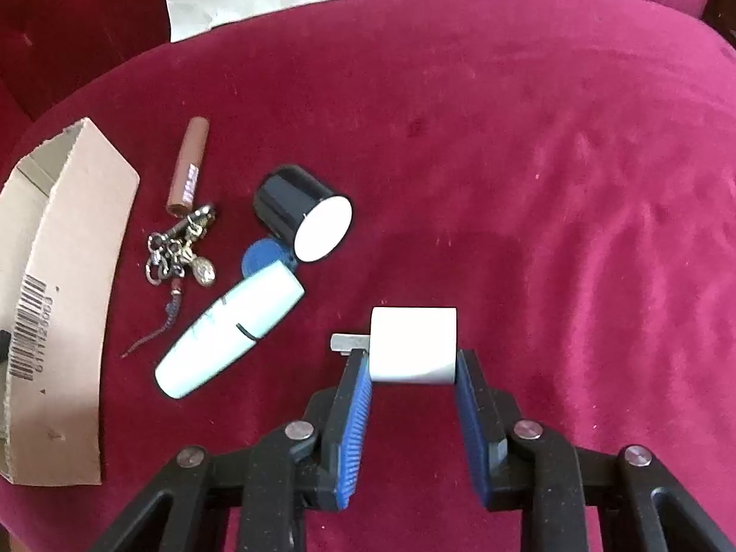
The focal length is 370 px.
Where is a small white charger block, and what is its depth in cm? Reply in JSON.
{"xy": [415, 343], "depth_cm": 12.0}
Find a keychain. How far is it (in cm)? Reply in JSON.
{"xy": [179, 244], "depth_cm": 17.9}
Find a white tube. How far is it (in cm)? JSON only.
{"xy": [228, 335], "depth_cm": 14.4}
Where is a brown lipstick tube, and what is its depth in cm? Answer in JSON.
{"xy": [188, 167], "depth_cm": 19.1}
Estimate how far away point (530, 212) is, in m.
0.18
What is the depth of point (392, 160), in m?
0.20
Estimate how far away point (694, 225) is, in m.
0.17
